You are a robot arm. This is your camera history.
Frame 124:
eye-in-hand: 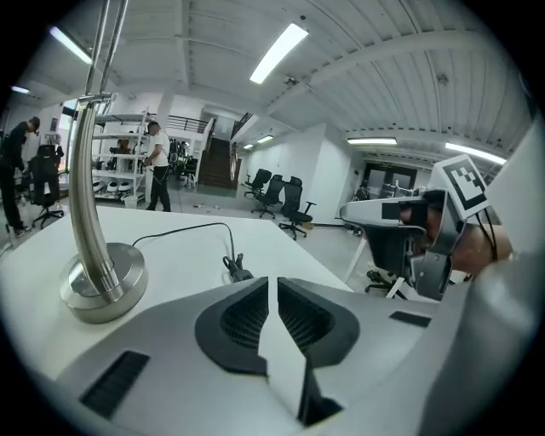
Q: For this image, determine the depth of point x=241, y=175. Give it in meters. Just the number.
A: 5.80
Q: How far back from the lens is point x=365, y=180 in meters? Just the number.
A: 4.12
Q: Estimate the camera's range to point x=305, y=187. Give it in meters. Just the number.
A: 3.34
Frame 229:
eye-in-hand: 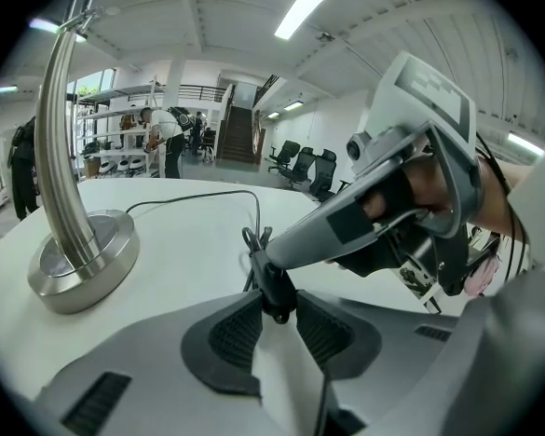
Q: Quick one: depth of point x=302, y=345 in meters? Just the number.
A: 0.10
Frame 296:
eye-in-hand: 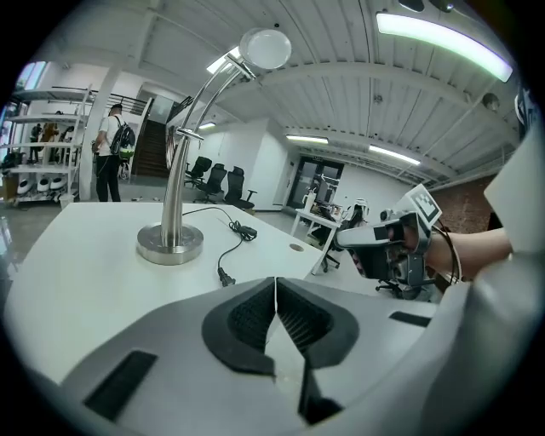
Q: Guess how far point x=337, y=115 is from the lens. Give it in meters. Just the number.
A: 2.22
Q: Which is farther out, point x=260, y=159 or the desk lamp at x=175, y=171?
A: point x=260, y=159
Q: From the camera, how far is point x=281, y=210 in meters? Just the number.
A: 5.38
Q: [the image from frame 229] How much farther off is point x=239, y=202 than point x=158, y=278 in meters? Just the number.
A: 0.20
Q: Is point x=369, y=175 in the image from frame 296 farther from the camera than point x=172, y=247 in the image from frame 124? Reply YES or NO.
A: YES.
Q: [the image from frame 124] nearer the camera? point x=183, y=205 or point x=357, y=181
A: point x=183, y=205
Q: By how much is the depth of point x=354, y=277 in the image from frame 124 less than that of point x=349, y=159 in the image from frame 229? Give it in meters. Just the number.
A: 1.06
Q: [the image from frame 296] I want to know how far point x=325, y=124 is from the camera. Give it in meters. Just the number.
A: 2.71
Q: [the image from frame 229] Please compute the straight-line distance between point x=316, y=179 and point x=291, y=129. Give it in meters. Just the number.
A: 3.71
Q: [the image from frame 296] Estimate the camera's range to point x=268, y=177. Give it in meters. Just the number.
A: 4.01
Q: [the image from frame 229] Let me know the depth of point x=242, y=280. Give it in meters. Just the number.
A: 0.16
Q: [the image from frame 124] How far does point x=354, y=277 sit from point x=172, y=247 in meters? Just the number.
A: 2.14
